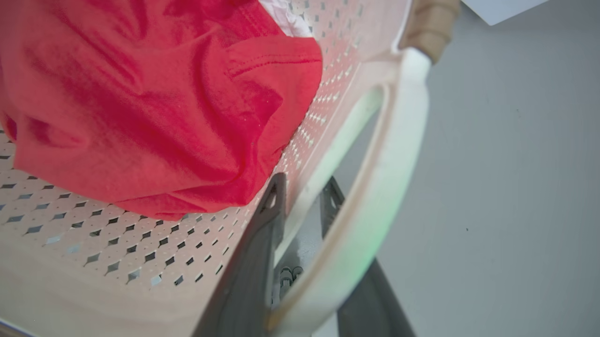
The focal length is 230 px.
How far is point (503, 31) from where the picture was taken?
0.409 metres

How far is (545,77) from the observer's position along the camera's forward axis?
425mm

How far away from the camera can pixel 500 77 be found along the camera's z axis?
42.3 cm

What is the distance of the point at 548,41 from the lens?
0.415 meters

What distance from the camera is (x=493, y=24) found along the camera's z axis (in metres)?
0.401

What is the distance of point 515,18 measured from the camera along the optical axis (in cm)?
40.7

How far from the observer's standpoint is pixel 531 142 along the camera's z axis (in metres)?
0.448

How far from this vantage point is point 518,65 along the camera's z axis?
420 mm

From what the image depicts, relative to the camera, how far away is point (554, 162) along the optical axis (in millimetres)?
455
